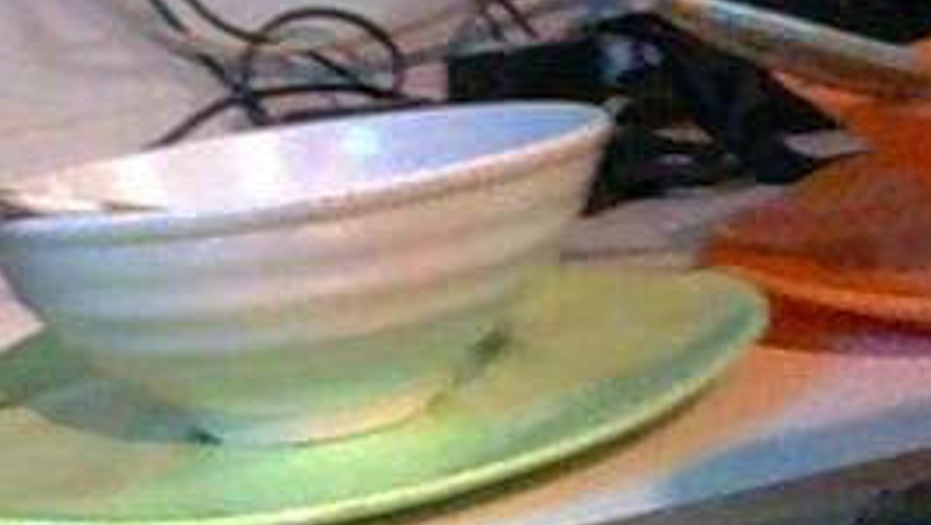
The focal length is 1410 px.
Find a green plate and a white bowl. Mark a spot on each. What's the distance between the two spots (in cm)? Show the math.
Green plate: at (29, 453), depth ~ 36.6 cm
White bowl: at (316, 274), depth ~ 28.4 cm
Gap in the image plane ~ 8.5 cm
Depth gap = 36.6 - 28.4 = 8.2 cm
Distance = sqrt(gap in the image plane**2 + depth gap**2) = sqrt(8.5**2 + 8.2**2) = 11.8 cm
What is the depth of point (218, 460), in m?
0.335
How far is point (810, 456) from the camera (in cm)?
29.9
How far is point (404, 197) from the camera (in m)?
0.278
